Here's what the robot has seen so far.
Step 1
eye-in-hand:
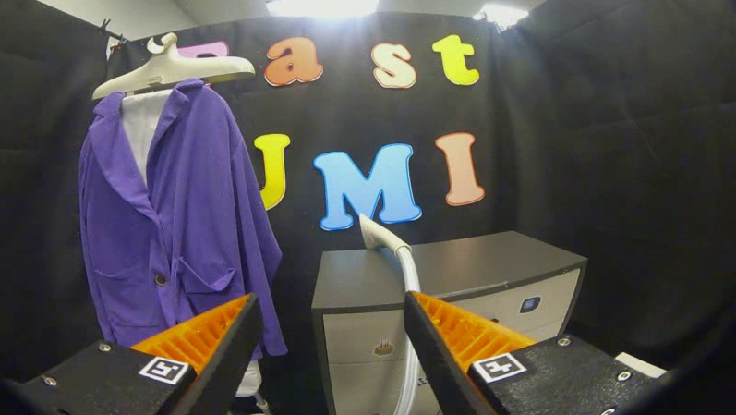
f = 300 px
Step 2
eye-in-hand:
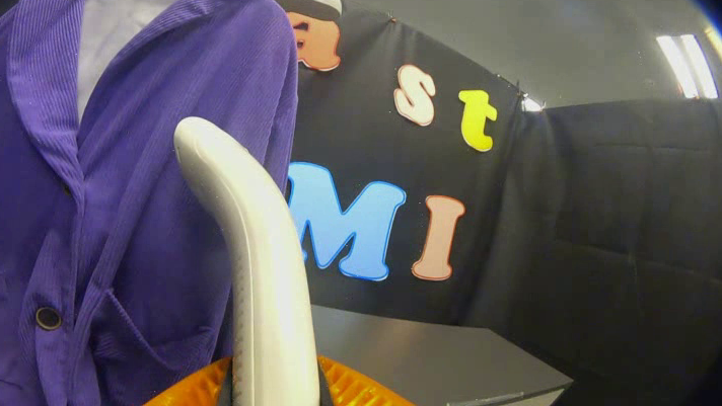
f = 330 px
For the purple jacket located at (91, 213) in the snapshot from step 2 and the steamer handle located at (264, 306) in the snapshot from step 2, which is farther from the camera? purple jacket
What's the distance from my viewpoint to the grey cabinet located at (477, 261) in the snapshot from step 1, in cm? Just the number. 59.4
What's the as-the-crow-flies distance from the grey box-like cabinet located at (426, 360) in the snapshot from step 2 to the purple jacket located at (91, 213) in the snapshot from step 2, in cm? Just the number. 46.4
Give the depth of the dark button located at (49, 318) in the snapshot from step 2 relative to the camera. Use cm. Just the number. 13.6
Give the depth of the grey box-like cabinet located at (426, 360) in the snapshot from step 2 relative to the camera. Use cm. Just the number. 43.2
